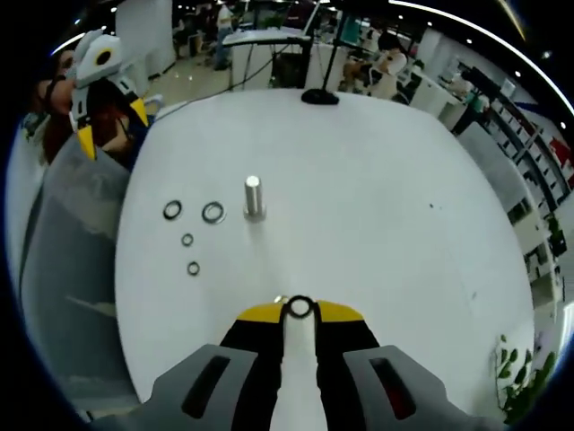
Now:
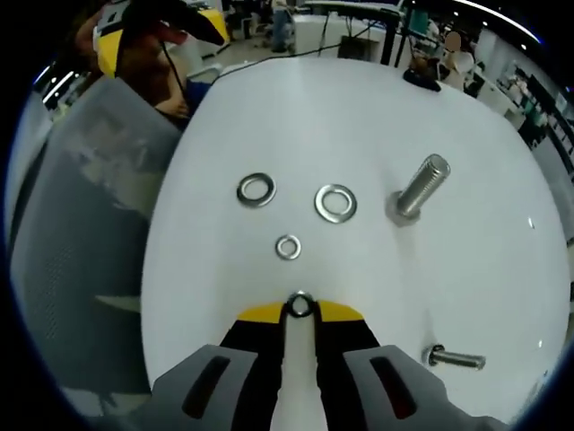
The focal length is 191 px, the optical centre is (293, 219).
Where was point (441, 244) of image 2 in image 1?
[289, 229]
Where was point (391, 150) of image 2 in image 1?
[260, 170]
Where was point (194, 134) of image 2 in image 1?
[139, 174]
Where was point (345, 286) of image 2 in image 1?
[218, 257]
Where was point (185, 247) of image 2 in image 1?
[139, 247]
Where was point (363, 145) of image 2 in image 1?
[240, 170]
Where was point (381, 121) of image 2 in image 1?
[260, 148]
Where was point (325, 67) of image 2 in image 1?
[235, 102]
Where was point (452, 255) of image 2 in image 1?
[300, 235]
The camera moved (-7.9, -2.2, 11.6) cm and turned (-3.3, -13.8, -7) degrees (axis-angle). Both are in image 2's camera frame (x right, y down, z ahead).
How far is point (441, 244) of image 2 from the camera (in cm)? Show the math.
Same point in image 1: (289, 229)
Lens distortion: too large to triangulate
Estimated depth ≈ 13.4 cm
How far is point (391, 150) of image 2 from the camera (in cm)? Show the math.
Same point in image 1: (260, 170)
Lens distortion: too large to triangulate
Estimated depth ≈ 18.3 cm
